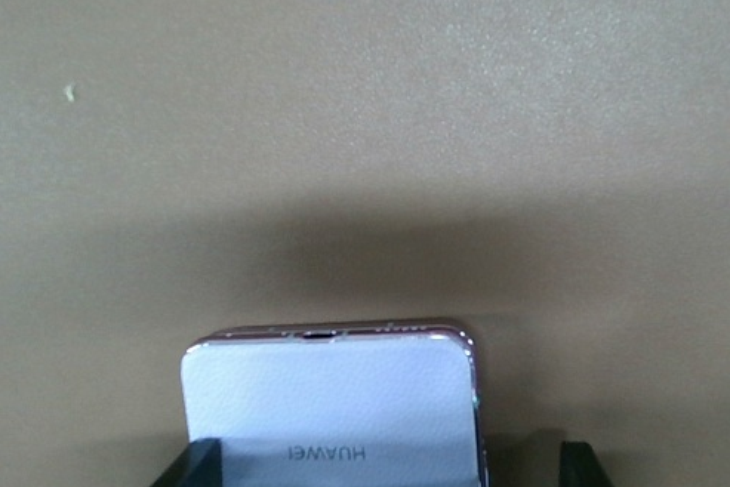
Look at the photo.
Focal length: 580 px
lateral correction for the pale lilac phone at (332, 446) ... left
